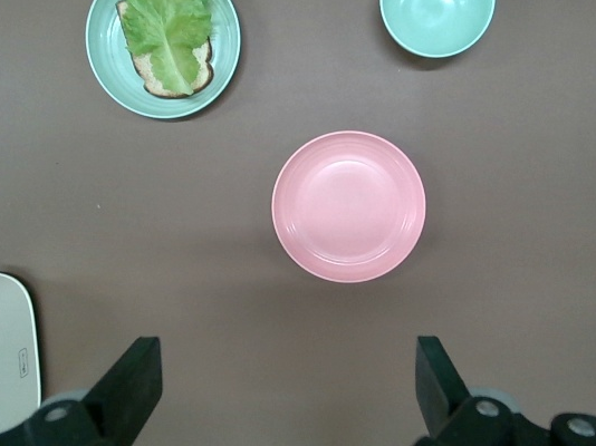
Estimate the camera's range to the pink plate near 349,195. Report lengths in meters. I'd say 0.581 m.
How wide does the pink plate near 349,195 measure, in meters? About 0.196 m.
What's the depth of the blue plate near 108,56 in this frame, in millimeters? Estimated at 566 mm.
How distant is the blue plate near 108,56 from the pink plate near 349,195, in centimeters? It's about 36.8 cm.
